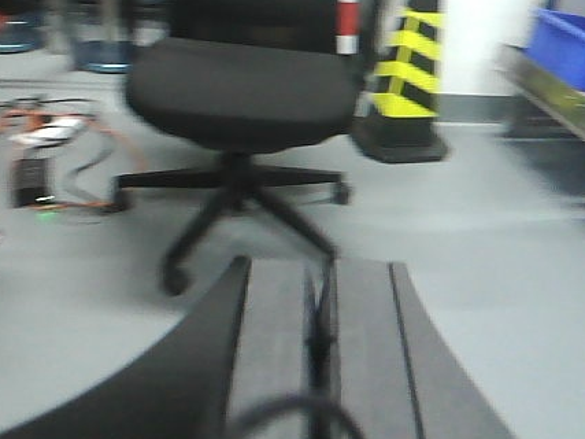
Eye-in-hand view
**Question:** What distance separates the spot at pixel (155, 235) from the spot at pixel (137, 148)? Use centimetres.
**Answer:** 49 cm.

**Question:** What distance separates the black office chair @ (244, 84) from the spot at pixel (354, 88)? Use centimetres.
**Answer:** 24 cm.

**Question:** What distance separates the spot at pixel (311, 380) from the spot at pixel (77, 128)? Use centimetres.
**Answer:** 220 cm.

